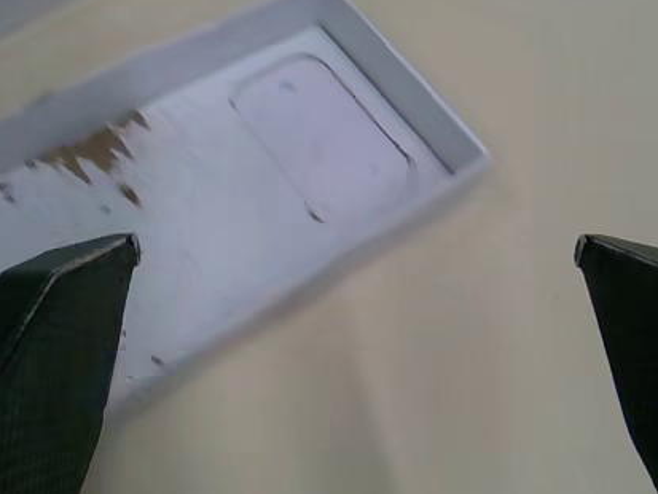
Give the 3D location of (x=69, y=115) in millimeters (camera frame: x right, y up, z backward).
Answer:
(-91, 46, -216)

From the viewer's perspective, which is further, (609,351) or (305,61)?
(305,61)

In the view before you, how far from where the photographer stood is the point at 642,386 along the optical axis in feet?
0.27

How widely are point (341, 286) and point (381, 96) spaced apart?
7.9 centimetres

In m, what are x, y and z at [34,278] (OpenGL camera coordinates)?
(-0.034, -0.004, -0.072)

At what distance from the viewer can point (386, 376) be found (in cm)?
19.6

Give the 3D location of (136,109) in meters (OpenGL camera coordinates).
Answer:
(-0.072, 0.051, -0.230)

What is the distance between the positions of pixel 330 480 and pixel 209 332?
0.06 metres

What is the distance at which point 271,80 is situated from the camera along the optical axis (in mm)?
242

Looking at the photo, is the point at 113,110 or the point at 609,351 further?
the point at 113,110

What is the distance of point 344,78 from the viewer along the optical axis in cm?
24.4

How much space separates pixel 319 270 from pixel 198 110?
0.260 feet

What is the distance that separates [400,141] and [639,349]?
0.16m

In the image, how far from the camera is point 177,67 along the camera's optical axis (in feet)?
0.76

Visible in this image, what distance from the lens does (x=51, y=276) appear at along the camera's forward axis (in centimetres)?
7.2

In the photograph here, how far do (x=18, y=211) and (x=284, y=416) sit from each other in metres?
0.11

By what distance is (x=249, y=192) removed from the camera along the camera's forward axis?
0.22m

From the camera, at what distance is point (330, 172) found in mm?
226

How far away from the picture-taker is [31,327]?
0.215 feet

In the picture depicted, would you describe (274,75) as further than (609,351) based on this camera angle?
Yes
